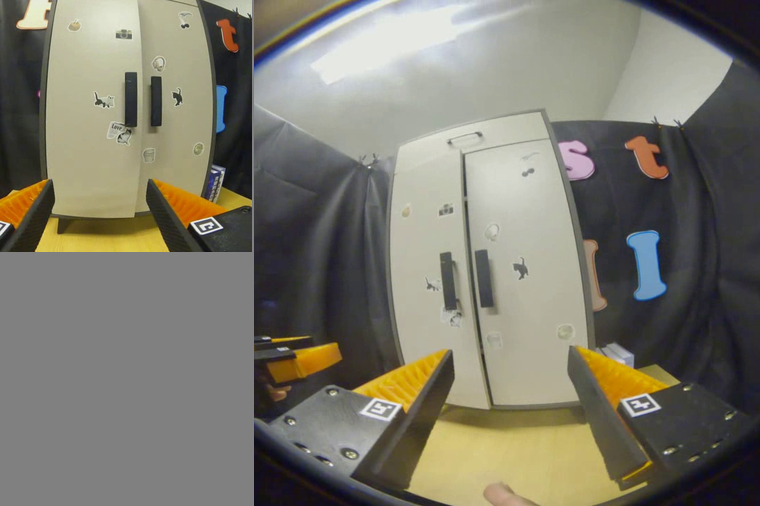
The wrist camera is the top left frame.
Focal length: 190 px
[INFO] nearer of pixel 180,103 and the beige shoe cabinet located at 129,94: The beige shoe cabinet located at 129,94
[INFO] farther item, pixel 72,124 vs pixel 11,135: Pixel 11,135
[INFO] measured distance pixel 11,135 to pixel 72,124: 497 millimetres
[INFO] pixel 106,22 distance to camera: 391 millimetres
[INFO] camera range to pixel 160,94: 420 millimetres
